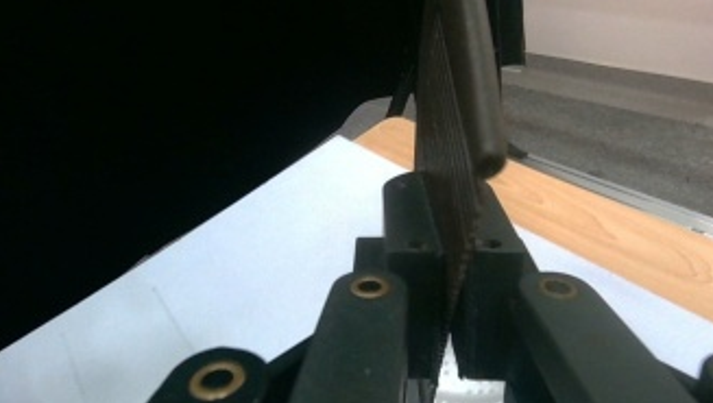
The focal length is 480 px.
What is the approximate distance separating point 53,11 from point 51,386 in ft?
2.372

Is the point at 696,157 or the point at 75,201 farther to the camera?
the point at 696,157

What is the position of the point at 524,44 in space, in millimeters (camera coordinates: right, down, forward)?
(673, -629, 1834)

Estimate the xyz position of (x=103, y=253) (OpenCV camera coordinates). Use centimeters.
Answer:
(-55.5, 11.5, 108.6)

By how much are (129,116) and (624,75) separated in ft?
5.134

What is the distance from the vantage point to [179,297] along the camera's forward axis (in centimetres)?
51.0

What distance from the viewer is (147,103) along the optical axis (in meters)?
1.045

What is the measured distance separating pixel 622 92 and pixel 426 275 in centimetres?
184.1

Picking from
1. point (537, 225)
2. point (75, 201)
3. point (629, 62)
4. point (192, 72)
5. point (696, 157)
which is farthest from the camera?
point (629, 62)

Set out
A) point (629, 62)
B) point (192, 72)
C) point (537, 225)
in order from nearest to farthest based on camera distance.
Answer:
point (537, 225)
point (192, 72)
point (629, 62)

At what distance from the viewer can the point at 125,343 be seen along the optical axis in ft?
1.585

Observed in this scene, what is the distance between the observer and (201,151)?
1157mm

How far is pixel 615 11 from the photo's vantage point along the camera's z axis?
1502 millimetres

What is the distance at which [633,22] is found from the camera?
148.4 cm

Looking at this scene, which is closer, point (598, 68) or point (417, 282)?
point (417, 282)

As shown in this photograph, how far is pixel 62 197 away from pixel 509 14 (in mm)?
1589

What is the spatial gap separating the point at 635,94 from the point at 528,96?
0.365 metres

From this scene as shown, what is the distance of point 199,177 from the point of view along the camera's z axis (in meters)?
1.173

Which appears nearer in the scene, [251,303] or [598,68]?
[251,303]

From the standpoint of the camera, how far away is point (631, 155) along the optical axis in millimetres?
1373

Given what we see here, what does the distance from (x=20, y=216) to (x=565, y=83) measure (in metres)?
1.717

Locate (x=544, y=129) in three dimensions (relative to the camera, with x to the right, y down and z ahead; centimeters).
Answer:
(64.5, -24.7, 158.0)

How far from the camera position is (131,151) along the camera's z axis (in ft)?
3.461
